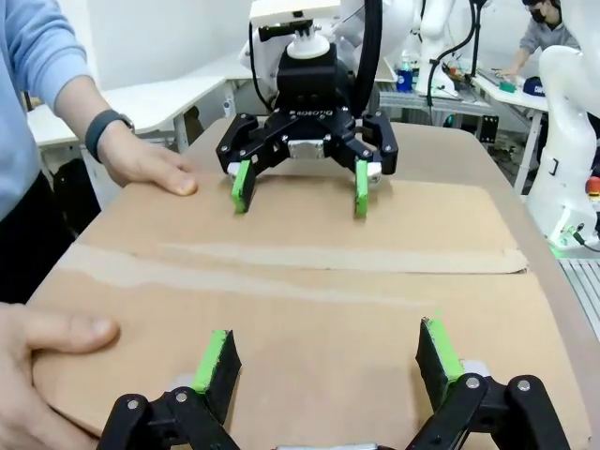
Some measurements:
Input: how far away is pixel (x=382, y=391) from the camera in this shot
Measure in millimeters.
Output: ~139 mm
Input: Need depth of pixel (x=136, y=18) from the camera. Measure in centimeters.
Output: ~151.1 cm
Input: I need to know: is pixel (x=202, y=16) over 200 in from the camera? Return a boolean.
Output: false
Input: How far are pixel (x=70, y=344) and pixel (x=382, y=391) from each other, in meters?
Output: ~0.161 m
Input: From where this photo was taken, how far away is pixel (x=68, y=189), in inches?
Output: ~65.5 in
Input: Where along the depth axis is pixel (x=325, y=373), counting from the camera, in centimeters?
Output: ~14.8 cm
